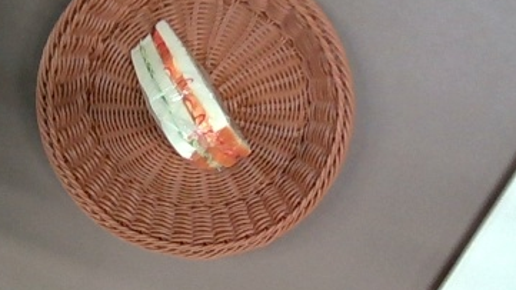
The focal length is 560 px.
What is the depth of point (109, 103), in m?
0.56
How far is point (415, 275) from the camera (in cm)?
60.6
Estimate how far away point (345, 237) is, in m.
0.60
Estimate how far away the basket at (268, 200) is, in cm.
51.8
